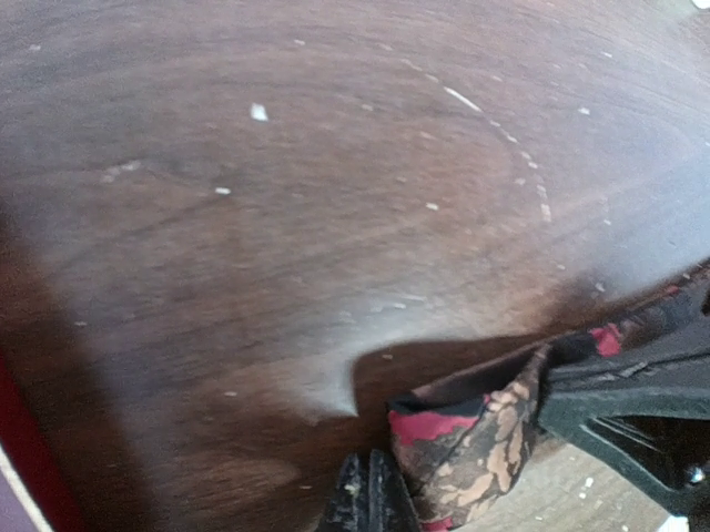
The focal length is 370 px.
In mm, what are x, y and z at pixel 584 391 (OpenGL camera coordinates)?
(64, -34, -93)

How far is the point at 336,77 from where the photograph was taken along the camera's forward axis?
9.0 cm

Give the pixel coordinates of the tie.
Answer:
[467,443]

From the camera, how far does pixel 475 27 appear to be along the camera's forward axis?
4.09 inches

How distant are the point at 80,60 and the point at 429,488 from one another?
0.142 m

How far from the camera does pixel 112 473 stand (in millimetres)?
74

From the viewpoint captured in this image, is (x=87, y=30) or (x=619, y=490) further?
(x=619, y=490)

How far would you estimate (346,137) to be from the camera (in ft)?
0.300

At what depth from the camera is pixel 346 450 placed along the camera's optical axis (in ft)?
0.311

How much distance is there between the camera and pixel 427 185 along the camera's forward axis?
0.099 meters

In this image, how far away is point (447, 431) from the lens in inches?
3.15

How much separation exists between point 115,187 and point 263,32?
0.182ft

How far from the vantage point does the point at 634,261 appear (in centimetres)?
13.4

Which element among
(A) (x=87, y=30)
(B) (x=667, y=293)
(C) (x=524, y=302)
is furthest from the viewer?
(B) (x=667, y=293)

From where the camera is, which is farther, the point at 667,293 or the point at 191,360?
the point at 667,293

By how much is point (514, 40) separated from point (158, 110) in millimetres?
119

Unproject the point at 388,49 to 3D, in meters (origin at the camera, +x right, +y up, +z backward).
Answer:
(0.007, 0.066, -0.094)

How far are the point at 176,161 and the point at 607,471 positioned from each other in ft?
0.692
